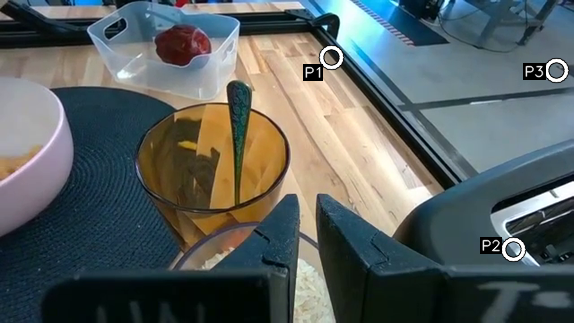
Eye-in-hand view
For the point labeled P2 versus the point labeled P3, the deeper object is the point labeled P3.
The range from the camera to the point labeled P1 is 595 mm.
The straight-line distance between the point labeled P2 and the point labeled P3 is 3439 mm.
